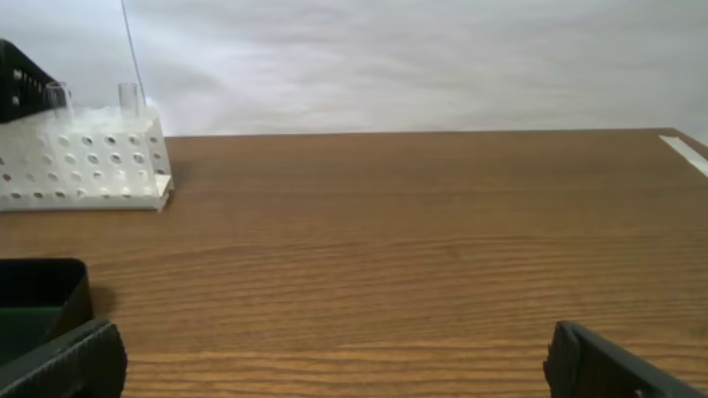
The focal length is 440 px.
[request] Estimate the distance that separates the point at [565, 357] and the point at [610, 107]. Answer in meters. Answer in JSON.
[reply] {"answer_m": 0.671}
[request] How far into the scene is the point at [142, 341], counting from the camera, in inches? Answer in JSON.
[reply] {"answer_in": 12.0}
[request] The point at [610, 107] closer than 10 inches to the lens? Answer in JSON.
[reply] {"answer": false}
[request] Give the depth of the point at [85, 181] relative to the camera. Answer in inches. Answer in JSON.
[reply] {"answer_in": 17.0}
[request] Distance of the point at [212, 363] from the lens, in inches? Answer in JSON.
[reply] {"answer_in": 11.4}
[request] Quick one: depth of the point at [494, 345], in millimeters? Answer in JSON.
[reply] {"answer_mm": 314}
